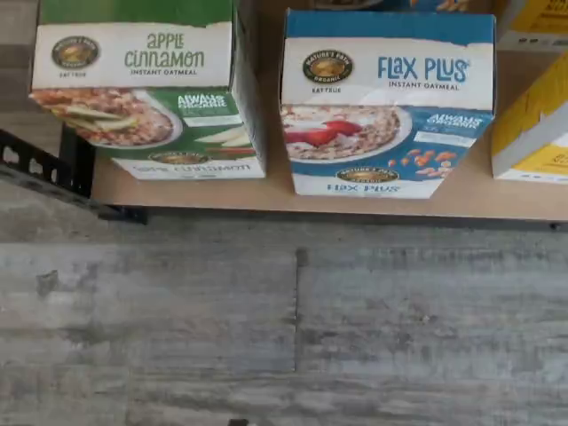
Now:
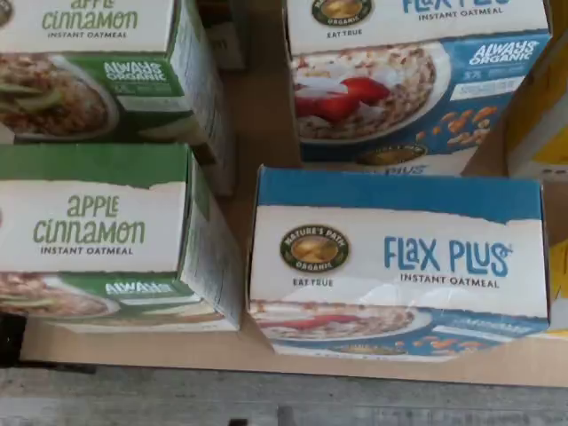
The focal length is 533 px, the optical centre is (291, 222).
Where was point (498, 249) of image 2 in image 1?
[459, 64]
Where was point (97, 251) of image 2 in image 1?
[171, 72]
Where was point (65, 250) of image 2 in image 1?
[148, 72]
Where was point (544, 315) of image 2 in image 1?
[489, 108]
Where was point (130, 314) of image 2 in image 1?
[187, 143]
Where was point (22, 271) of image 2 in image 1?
[118, 86]
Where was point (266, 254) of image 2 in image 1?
[293, 71]
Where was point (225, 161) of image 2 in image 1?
[252, 34]
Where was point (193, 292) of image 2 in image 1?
[237, 111]
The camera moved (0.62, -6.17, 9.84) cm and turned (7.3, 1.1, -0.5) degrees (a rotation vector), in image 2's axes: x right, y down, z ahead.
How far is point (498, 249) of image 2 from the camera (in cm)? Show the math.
Same point in image 1: (459, 64)
Lens distortion: small
Without the rotation = (459, 64) rotated by (-7.3, -1.1, 0.5) degrees = (444, 138)
Parallax in y = 138 − 249 = -111 px
Pixels from centre = 138 − 222 = -84 px
Depth = (focal length × move down − pixels from centre × move ahead) ÷ parallax = (533 × (-6.17) − (-84) × 9.84) ÷ (-111) = (-3288.61 − (-826.56)) ÷ (-111) = -2462.05 ÷ (-111) = 22.2 cm
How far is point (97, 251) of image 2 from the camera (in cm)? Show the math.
Same point in image 1: (171, 72)
Lens distortion: small
Without the rotation = (171, 72) rotated by (-7.3, -1.1, 0.5) degrees = (165, 142)
Parallax in y = 142 − 251 = -109 px
Pixels from centre = 142 − 222 = -80 px
Depth = (focal length × move down − pixels from centre × move ahead) ÷ parallax = (533 × (-6.17) − (-80) × 9.84) ÷ (-109) = (-3288.61 − (-787.2)) ÷ (-109) = -2501.41 ÷ (-109) = 22.9 cm
